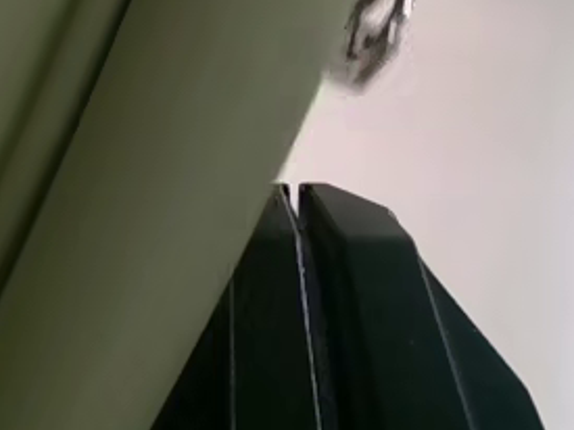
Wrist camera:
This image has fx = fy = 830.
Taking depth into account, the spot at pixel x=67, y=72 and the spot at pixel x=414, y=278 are 34 mm apart.
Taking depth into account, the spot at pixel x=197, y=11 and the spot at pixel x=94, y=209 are 17 mm apart.
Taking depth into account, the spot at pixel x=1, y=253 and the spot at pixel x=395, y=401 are 32 mm apart.
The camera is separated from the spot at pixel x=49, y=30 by 64 mm.
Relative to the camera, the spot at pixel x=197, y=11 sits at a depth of 63 mm.
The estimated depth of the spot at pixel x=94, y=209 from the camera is 60 mm.
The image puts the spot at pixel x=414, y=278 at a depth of 73 mm.
